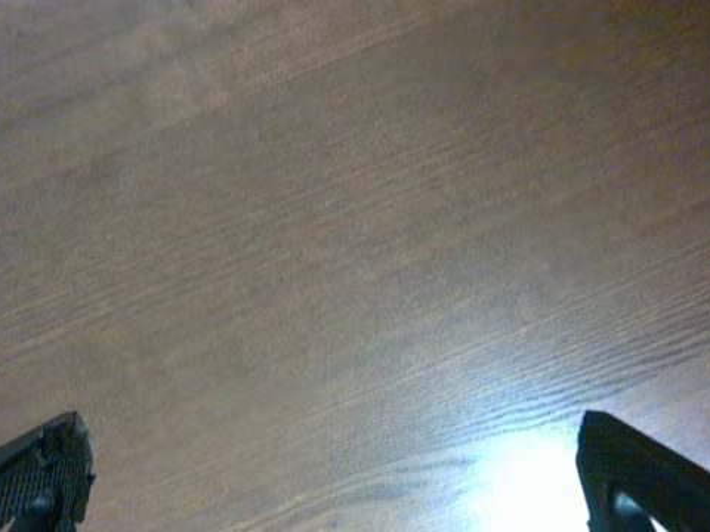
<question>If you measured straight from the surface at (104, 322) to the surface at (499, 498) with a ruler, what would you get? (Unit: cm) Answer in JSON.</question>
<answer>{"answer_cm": 27.3}</answer>
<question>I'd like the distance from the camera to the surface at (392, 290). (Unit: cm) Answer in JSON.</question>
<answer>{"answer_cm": 31.1}</answer>
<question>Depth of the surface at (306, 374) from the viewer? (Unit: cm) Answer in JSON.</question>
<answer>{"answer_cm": 30.1}</answer>
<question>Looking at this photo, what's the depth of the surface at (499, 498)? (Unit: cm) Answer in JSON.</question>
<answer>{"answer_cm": 31.1}</answer>
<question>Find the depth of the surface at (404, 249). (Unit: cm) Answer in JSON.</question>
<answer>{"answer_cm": 31.3}</answer>
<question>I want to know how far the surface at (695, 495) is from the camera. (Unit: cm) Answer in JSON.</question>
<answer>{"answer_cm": 6.9}</answer>
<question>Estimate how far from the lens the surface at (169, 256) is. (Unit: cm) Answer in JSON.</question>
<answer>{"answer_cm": 29.5}</answer>
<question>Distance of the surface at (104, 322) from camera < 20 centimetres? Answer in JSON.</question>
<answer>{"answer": false}</answer>
